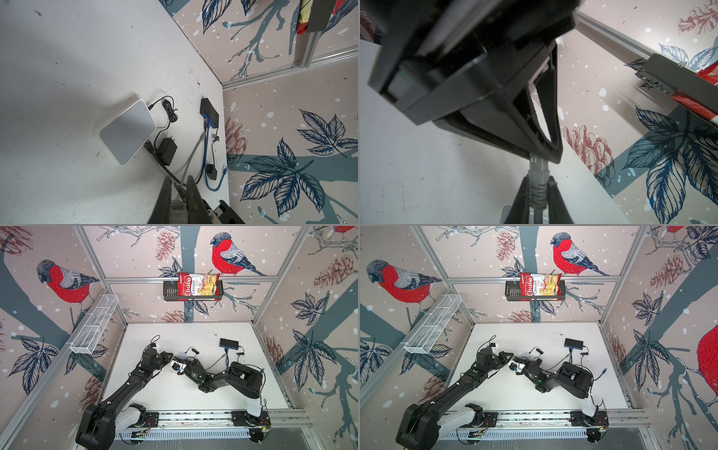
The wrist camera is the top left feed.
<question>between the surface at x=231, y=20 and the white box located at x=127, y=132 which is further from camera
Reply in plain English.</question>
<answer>Ranking the surface at x=231, y=20 and the white box located at x=127, y=132 by depth, the farther comes out as the surface at x=231, y=20.</answer>
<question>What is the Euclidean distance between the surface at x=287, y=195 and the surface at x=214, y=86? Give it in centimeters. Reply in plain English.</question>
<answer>A string stretched from the surface at x=287, y=195 to the surface at x=214, y=86 would measure 58.6 centimetres.</answer>
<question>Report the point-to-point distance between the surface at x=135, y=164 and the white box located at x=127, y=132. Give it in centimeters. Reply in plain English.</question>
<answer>The straight-line distance between the surface at x=135, y=164 and the white box located at x=127, y=132 is 7.0 centimetres.</answer>
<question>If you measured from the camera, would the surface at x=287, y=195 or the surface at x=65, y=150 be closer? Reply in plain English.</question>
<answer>In the depth comparison of the surface at x=287, y=195 and the surface at x=65, y=150, the closer one is the surface at x=65, y=150.</answer>
